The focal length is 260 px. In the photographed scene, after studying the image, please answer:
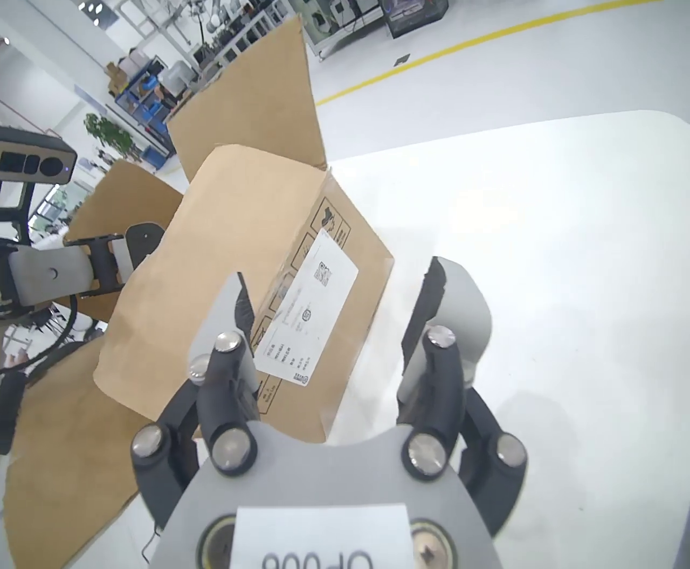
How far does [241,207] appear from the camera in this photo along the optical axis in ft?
0.715

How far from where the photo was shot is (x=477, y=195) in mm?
311

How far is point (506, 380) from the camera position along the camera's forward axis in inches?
8.30

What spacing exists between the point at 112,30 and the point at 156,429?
6.951m

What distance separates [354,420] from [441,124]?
60.42 inches

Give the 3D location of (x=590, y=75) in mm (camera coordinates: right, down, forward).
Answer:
(1091, -842, 953)

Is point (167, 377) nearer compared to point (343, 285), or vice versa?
point (167, 377)

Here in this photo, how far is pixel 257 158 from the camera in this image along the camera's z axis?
22.8 centimetres

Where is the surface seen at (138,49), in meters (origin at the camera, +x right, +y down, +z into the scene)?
(-3.277, -3.775, 4.000)

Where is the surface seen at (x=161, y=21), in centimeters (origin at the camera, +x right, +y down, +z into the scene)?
(-285.3, -421.2, 393.0)

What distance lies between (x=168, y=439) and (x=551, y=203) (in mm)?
352

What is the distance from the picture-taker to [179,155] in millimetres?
392

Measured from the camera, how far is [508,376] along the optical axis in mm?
212

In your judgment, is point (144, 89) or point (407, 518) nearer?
point (407, 518)

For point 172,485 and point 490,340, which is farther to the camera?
point 490,340

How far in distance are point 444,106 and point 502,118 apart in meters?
0.379

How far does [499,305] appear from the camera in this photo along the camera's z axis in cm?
24.2

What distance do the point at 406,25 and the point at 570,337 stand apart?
2918 millimetres

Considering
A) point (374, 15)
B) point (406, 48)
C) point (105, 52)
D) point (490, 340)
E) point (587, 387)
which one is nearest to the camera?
point (587, 387)

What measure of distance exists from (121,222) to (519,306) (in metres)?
0.502

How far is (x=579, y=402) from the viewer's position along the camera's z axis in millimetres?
176

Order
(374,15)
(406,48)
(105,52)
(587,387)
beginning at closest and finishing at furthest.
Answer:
(587,387), (406,48), (374,15), (105,52)

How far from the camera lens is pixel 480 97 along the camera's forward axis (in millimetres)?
1267
